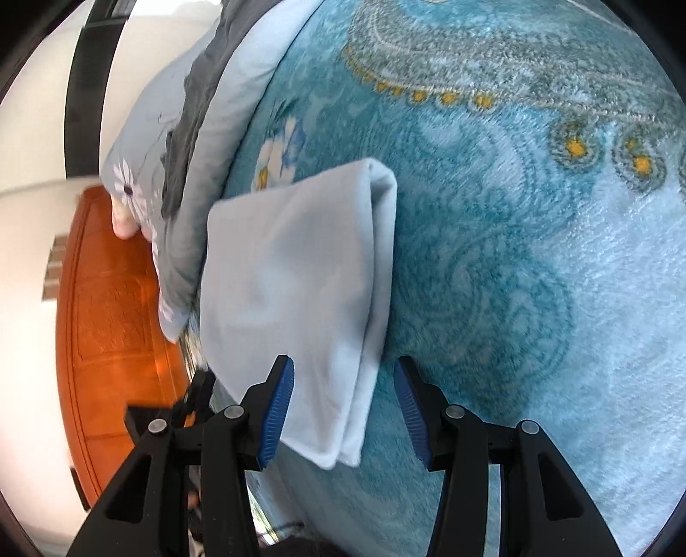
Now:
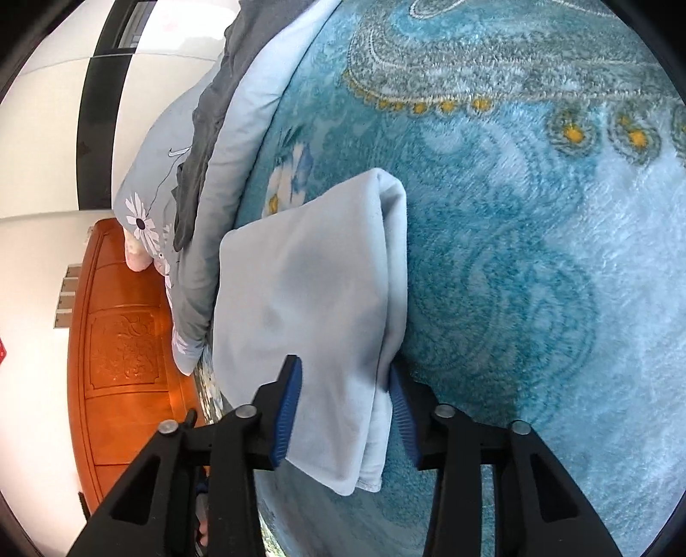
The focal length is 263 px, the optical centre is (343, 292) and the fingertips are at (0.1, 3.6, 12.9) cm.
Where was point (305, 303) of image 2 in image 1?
[291, 284]
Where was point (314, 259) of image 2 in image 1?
[301, 241]
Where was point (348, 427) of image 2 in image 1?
[330, 405]
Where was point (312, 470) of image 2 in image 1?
[295, 444]
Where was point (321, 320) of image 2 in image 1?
[307, 301]
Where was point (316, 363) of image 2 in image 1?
[301, 343]
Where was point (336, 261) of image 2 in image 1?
[324, 245]
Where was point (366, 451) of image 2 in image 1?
[347, 428]
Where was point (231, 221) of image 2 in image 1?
[219, 190]
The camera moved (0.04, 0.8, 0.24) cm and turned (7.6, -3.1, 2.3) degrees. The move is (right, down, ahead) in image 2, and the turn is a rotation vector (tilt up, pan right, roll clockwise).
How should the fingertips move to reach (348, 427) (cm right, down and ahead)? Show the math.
Match in image 1: (330, 405)
Lens distortion: too large to triangulate
Depth ≈ 10.9 cm
Right of the camera ≈ 0.2 cm
Down from the camera ≈ 6.2 cm
Offset = (right, down, depth) − fingertips = (0.2, 6.2, 10.9) − (0.1, 3.6, 12.9) = (0.1, 2.6, -2.0) cm
Between the fingers? no
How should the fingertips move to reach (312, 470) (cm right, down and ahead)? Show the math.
Match in image 1: (295, 444)
Lens distortion: too large to triangulate
Depth ≈ 12.8 cm
Right of the camera ≈ -1.9 cm
Down from the camera ≈ 10.5 cm
Offset = (right, down, depth) − fingertips = (-1.9, 10.5, 12.8) − (0.1, 3.6, 12.9) = (-2.0, 6.9, -0.1) cm
Between the fingers? no
